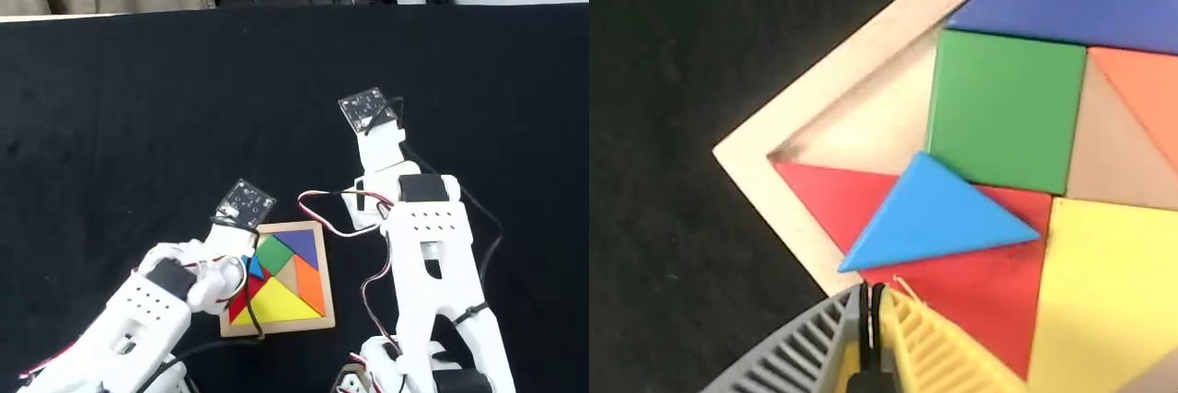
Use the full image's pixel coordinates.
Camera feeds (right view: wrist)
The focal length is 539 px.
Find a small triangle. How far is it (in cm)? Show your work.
Position in the image: (937, 217)
Opposite edges: (921, 152), (939, 256)
Span in the image = sqrt((939 - 921)^2 + (256 - 152)^2) = 106 px
Actual span: about 2.5 cm
Distance from the camera = focal length * actual span / span in the image = 539 * 2.5 / 106 = 12.7 cm
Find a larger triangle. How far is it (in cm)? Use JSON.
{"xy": [985, 298], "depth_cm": 13.5}
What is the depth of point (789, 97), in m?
0.135
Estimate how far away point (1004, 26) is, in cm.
13.0
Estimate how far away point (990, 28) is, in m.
0.130
